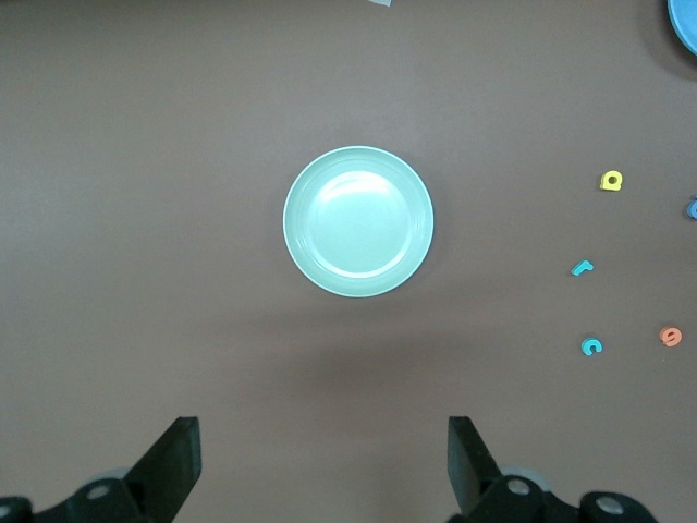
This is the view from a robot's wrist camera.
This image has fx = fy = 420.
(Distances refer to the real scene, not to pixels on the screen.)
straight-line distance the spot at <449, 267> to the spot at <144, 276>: 0.429 metres
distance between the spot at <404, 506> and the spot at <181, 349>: 0.407 metres
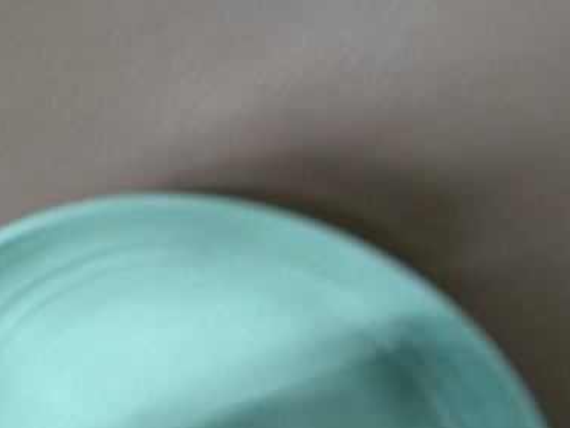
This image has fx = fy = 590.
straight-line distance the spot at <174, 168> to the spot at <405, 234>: 0.063 metres
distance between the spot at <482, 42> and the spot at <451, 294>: 0.063 metres
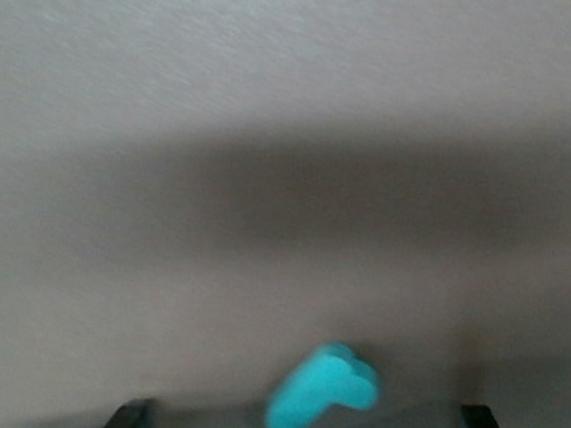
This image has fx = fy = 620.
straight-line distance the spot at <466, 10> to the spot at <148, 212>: 0.083 metres
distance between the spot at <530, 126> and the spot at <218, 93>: 0.070 metres
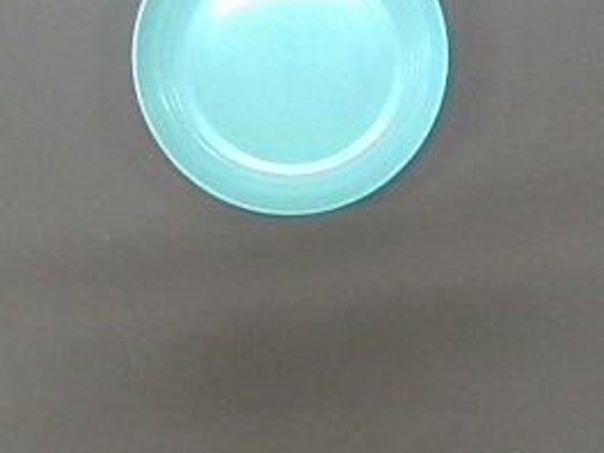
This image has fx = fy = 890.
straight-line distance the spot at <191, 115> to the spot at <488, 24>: 0.200 metres
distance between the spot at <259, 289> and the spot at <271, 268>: 0.016 metres
